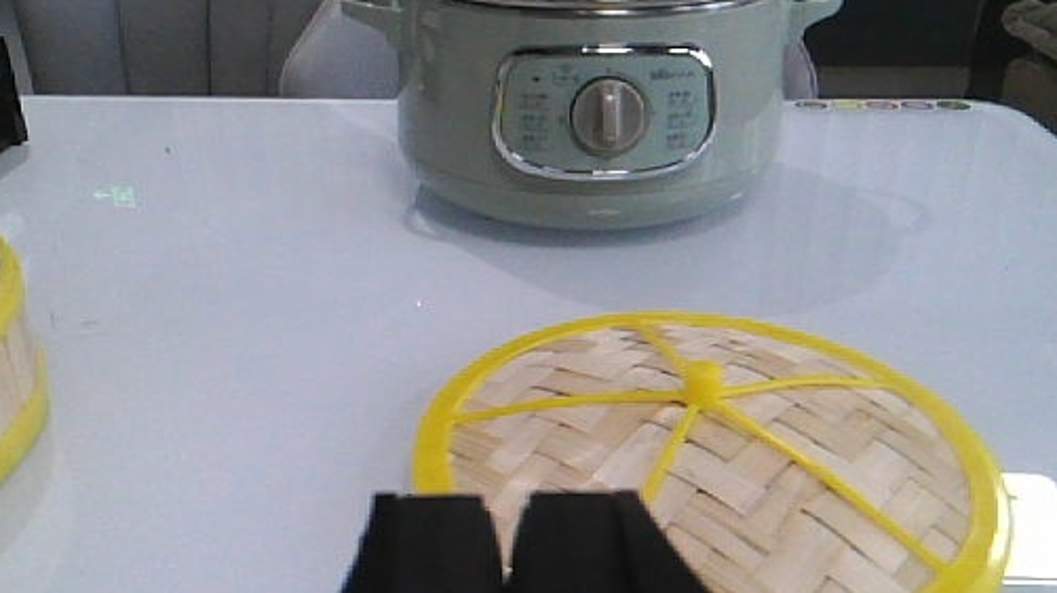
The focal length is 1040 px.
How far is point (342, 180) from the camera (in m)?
0.72
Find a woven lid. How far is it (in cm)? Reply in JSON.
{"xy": [828, 494], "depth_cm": 35.4}
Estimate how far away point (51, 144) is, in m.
0.78
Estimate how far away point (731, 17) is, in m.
0.56
